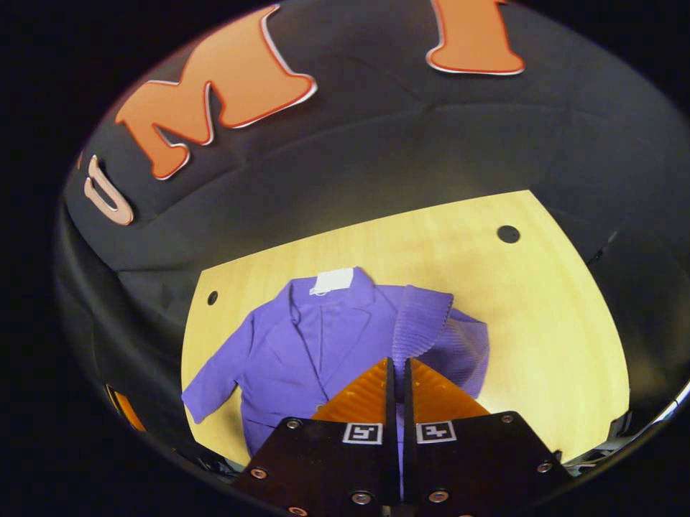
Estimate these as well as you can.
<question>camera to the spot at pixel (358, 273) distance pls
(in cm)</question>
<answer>approx. 46.7 cm</answer>
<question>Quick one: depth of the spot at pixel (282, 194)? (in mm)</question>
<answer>approx. 443 mm</answer>
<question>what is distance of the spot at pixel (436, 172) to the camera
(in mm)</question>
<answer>approx. 407 mm</answer>
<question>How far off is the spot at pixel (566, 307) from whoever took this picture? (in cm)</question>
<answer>approx. 25.6 cm</answer>
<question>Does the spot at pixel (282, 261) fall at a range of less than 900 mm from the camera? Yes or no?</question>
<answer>yes</answer>
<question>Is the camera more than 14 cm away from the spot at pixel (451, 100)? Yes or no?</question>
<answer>yes</answer>
